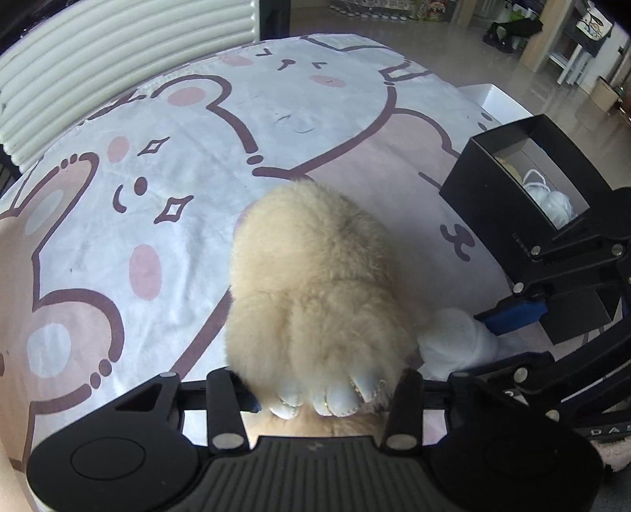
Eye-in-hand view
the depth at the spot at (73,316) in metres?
I'd say 0.178m.
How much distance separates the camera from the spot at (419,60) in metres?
Somewhere near 0.726m.
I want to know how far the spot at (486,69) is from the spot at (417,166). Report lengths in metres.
Just about 1.124m.
